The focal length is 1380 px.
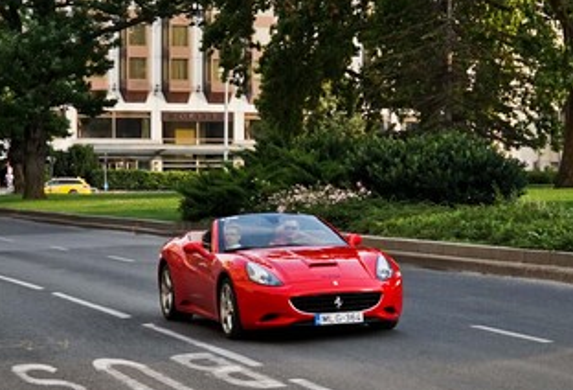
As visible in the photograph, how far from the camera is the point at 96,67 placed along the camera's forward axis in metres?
67.2

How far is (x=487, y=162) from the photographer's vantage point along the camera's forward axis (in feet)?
106

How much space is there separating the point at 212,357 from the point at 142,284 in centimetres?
857

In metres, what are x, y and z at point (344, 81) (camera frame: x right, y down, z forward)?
(2.02, -3.95, 48.15)

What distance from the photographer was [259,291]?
45.6ft

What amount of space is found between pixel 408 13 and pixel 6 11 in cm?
2904

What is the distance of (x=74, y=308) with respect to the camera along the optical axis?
697 inches

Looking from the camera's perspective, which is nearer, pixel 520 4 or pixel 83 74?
pixel 520 4

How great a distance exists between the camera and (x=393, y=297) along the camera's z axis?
47.2 ft

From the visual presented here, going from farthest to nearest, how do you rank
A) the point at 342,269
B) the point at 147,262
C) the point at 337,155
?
1. the point at 337,155
2. the point at 147,262
3. the point at 342,269

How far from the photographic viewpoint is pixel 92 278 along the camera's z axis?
22527mm

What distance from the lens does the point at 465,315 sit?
16350 mm

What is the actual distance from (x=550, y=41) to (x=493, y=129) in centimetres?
419

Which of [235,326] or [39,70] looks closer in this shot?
[235,326]

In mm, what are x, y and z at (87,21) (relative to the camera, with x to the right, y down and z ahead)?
(-9278, -8089, 64668)

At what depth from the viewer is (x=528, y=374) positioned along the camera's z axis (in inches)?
454

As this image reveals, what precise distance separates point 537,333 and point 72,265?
13151 mm

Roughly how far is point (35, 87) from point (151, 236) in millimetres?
27582

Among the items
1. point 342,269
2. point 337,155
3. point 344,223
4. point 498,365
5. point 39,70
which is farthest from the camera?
point 39,70

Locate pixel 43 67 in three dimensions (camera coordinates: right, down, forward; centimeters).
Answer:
(-1102, -578, 6295)

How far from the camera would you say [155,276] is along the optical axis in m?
22.7

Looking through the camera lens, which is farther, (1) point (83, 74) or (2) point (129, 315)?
(1) point (83, 74)

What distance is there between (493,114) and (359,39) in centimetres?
554
